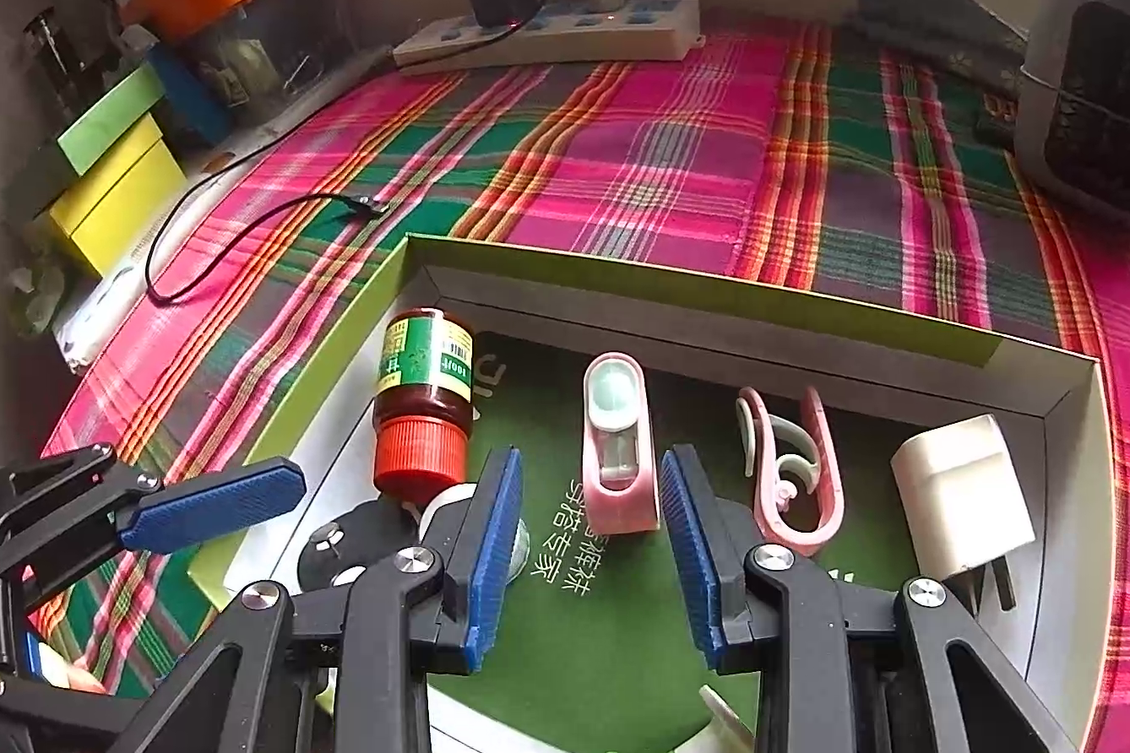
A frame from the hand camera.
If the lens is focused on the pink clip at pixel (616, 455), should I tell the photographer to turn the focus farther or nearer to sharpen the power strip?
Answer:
farther
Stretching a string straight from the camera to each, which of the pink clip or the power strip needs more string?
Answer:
the power strip
